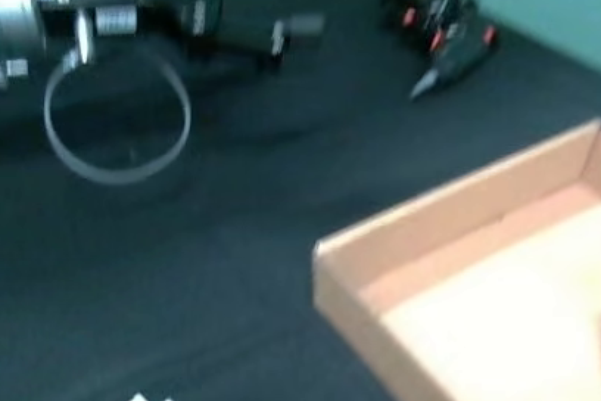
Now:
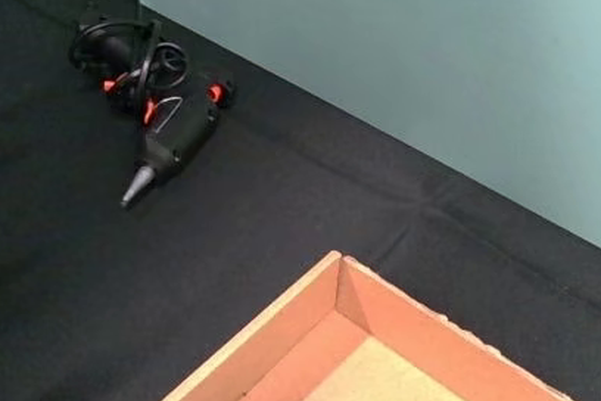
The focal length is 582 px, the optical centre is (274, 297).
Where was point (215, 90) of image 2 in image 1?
[488, 34]
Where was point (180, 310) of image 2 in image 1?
[451, 166]
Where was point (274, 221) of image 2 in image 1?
[528, 126]
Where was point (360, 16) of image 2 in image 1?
[595, 30]
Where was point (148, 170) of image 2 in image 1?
[432, 75]
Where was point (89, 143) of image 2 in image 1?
[382, 62]
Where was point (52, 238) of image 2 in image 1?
[354, 111]
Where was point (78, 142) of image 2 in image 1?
[374, 60]
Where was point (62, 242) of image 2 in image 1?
[362, 115]
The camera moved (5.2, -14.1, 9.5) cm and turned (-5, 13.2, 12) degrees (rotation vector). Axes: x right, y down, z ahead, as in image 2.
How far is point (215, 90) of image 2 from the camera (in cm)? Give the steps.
Match in image 1: (488, 34)
Lens distortion: small
With the camera's turn undone = (488, 34) rotated by (5, -13.2, -12) degrees = (289, -41)
Parallax in y = -41 − 90 = -131 px
Pixels from centre = -41 − 297 = -338 px
Depth = (focal length × move down − pixels from centre × move ahead) ÷ parallax = (582 × (-14.1) − (-338) × 9.5) ÷ (-131) = (-8206.2 − (-3211)) ÷ (-131) = -4995.2 ÷ (-131) = 38.1 cm
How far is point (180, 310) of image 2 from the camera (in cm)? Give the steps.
Match in image 1: (451, 166)
Lens distortion: small
With the camera's turn undone = (451, 166) rotated by (5, -13.2, -12) degrees = (280, 97)
Parallax in y = 97 − 310 = -213 px
Pixels from centre = 97 − 297 = -200 px
Depth = (focal length × move down − pixels from centre × move ahead) ÷ parallax = (582 × (-14.1) − (-200) × 9.5) ÷ (-213) = (-8206.2 − (-1900)) ÷ (-213) = -6306.2 ÷ (-213) = 29.6 cm
